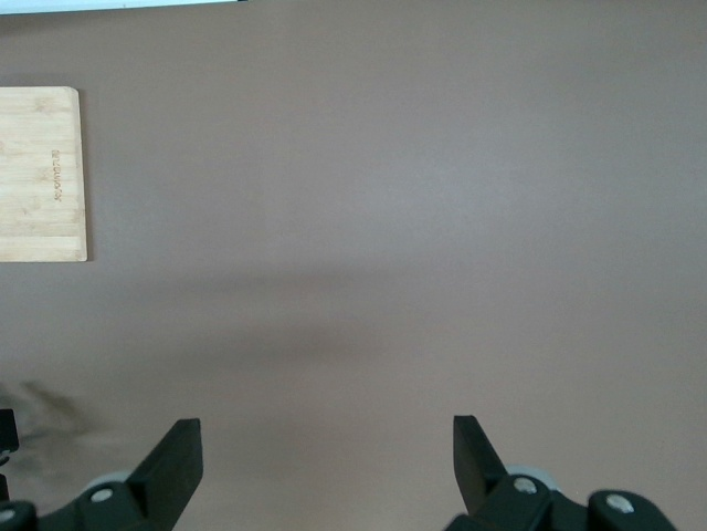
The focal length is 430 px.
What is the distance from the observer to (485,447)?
123 mm

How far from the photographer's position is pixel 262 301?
1.989ft

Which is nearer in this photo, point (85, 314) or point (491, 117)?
point (491, 117)

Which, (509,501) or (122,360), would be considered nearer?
(509,501)

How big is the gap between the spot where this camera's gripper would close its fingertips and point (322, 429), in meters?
0.488

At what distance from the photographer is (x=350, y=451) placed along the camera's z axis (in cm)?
61.9

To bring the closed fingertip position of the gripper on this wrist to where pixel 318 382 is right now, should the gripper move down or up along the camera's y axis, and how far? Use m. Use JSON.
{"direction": "down", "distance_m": 0.105}

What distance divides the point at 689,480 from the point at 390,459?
423 millimetres

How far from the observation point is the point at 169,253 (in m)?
0.607

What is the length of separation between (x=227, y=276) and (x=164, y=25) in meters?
0.354

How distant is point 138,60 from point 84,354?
0.428 metres

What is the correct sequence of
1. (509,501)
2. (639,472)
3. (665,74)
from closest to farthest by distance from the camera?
1. (509,501)
2. (665,74)
3. (639,472)

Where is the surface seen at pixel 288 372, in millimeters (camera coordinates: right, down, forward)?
(-97, 150, 613)

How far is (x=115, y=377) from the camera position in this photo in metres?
0.625

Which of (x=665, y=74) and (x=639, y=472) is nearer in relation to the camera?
(x=665, y=74)

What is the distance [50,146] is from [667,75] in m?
0.840

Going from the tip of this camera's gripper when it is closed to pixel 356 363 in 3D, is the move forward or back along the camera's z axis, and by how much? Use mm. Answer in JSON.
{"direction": "forward", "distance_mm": 444}

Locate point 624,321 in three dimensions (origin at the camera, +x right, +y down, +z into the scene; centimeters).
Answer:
(37.2, 7.5, 58.7)

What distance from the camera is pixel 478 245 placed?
58.7 centimetres

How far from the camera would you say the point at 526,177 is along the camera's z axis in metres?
0.577

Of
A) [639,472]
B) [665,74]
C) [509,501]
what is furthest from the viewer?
[639,472]

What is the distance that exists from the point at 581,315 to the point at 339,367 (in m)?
0.345

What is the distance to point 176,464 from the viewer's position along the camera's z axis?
12.9cm

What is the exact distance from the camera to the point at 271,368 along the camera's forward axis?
2.014 ft

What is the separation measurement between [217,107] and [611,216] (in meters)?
0.560

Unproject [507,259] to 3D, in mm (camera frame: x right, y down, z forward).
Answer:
(208, -11, 587)

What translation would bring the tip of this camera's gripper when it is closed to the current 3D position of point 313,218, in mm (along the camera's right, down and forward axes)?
(-49, -127, 430)
